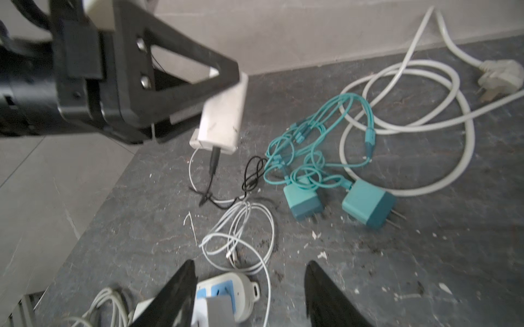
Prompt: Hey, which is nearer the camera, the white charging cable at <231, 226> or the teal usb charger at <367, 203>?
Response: the teal usb charger

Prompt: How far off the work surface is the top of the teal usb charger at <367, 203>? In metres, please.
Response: 0.028 metres

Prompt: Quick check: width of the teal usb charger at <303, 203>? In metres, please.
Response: 0.041 metres

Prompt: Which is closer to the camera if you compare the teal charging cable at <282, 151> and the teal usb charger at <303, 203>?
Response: the teal usb charger

